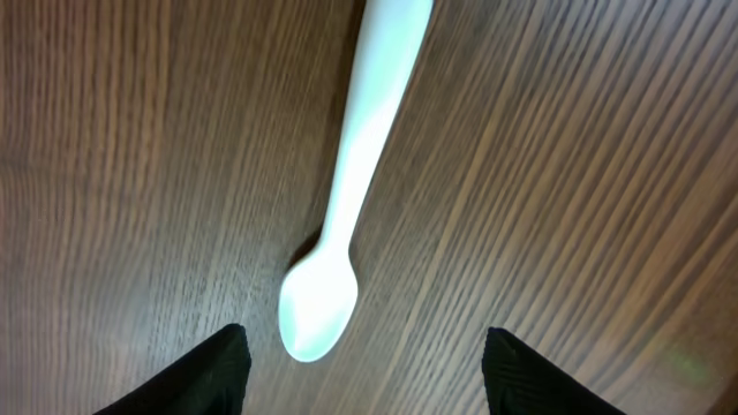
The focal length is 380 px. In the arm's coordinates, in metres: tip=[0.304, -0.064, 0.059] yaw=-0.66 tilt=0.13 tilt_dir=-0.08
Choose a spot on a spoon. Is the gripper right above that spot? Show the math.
Spoon: pixel (318, 292)
Where the gripper would land: (350, 241)
Gap right in the image ~ -0.014 m
Gap up in the image ~ -0.025 m
Image right, in the arm's axes = (cos(yaw), sin(yaw)) = (cos(-0.66), sin(-0.66)) = (0.790, -0.613)
Image up, in the arm's axes = (-sin(yaw), cos(yaw)) = (0.613, 0.790)
Move = gap right * image right + gap up * image up = -0.014 * (0.790, -0.613) + (-0.025) * (0.613, 0.790) = (-0.026, -0.011) m
Target = tip + move = (0.304, -0.064) + (-0.026, -0.011) = (0.278, -0.075) m
Length of the move = sqrt((-0.026)**2 + (-0.011)**2) = 0.028 m
Lined up (within 0.02 m)? 0.028 >= 0.02, so no
